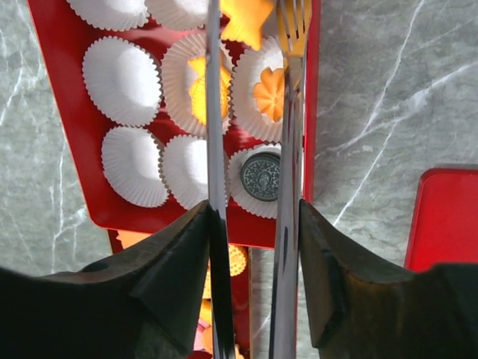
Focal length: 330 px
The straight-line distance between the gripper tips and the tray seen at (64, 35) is 21.9 cm.
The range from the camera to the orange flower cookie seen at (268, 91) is 26.1 cm.
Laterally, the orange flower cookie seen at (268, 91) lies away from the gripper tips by 0.6 cm to the right.
